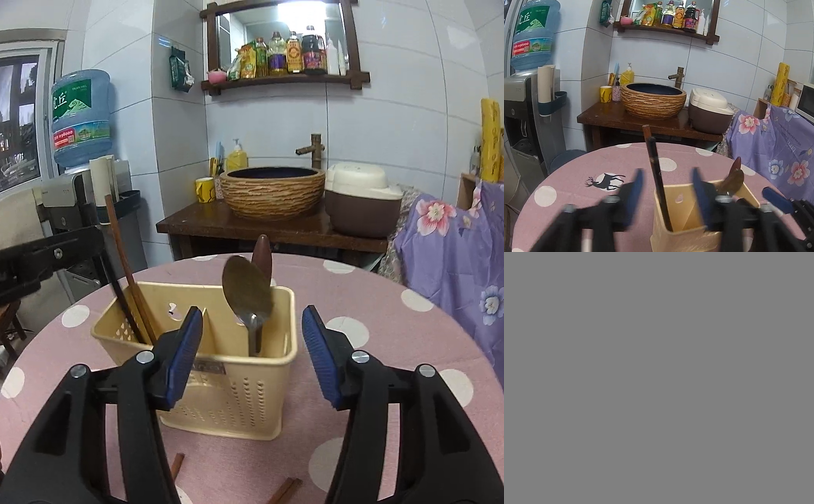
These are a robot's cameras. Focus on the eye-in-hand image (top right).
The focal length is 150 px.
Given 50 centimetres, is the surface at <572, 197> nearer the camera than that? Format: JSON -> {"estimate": true}
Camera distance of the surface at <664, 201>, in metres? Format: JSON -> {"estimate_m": 0.158}
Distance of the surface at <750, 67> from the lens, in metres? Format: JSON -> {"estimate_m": 0.987}
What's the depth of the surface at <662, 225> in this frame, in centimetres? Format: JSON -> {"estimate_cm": 12.8}
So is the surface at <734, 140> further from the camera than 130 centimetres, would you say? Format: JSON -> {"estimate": false}
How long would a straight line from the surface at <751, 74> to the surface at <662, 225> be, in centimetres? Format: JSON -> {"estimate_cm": 129.4}
